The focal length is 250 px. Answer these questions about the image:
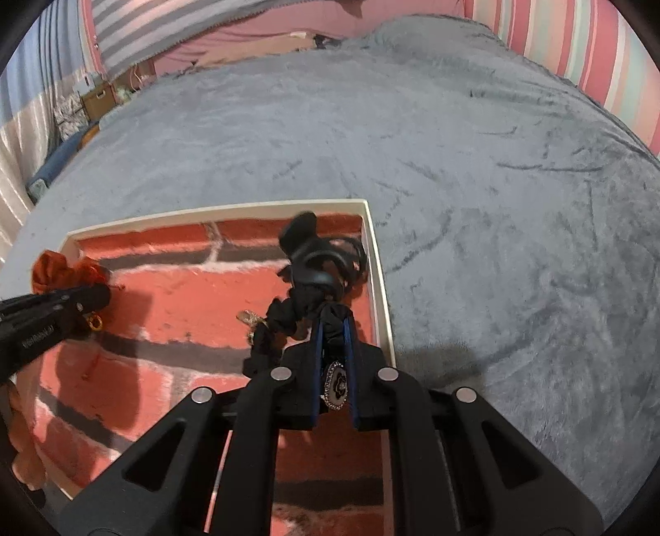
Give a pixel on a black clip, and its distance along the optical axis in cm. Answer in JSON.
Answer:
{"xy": [322, 256], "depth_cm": 13.3}

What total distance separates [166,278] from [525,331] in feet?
0.892

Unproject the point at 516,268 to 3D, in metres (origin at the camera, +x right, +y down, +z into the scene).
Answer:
(0.150, 0.005, 0.165)

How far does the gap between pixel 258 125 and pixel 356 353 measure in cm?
35.0

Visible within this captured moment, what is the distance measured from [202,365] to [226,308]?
0.042m

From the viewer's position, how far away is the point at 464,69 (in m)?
0.417

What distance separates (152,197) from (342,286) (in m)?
0.259

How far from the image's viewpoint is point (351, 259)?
136 mm

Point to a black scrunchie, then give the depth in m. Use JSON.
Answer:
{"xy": [289, 322], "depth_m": 0.125}

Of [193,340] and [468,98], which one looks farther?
[468,98]

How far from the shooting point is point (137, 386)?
0.394 ft

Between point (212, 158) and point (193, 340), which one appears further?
point (212, 158)

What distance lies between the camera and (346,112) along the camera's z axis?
342 millimetres

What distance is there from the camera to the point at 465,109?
35.4 centimetres

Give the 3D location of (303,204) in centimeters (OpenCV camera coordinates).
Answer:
(-1.8, -4.0, 17.2)

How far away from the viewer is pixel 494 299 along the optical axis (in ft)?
0.500

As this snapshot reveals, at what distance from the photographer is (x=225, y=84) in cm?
55.6

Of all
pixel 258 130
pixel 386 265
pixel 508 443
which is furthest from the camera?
pixel 258 130

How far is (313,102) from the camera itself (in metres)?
0.375
